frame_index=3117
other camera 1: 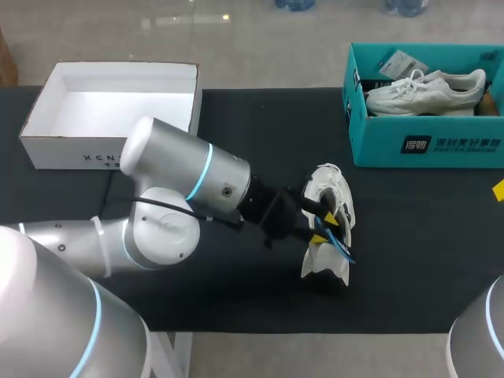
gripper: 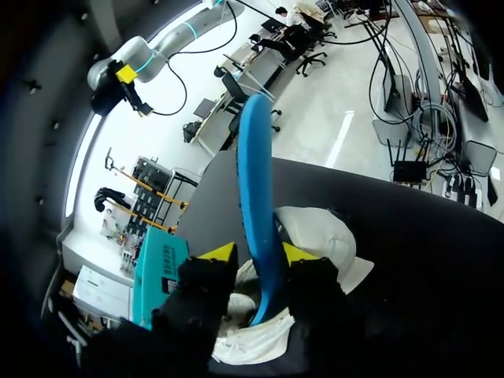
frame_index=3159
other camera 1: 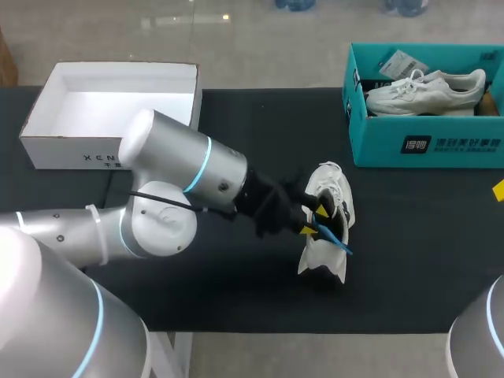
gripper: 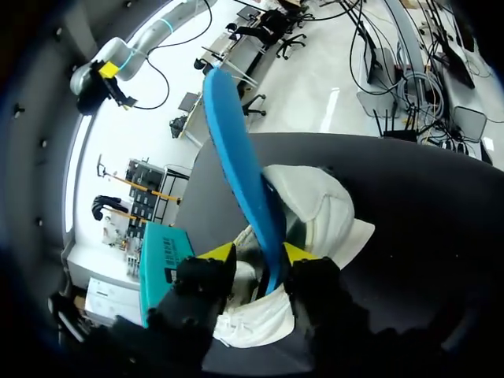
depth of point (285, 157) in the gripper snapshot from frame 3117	1.72 m
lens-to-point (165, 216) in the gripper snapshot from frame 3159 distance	2.94 m
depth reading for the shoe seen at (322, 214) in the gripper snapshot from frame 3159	0.10 m
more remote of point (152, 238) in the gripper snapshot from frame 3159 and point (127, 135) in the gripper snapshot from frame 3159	point (127, 135) in the gripper snapshot from frame 3159
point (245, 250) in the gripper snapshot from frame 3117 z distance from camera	0.31 m
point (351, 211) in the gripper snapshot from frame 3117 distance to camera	0.19 m
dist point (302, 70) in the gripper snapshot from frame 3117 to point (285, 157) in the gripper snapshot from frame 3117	1.77 m
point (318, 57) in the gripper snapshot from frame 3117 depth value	2.22 m
